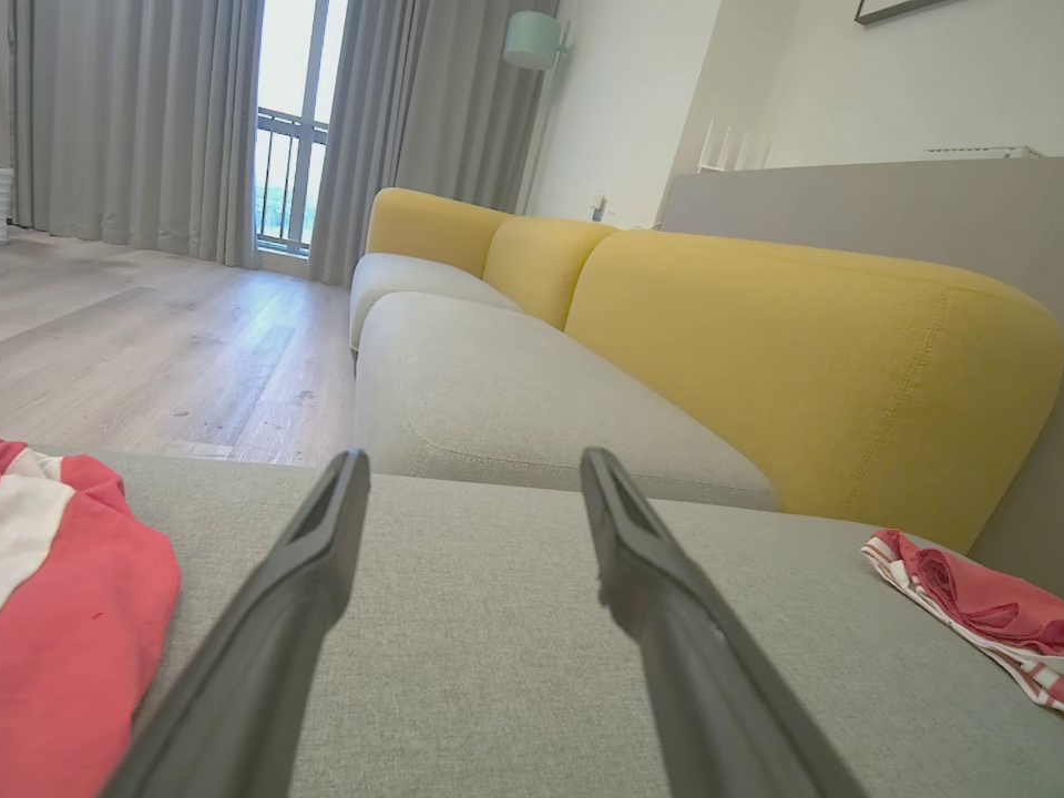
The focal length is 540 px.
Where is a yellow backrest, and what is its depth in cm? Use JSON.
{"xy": [862, 364], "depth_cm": 72.6}
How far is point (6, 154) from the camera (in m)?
2.85
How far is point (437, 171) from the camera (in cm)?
345.5
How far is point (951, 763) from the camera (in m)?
0.26
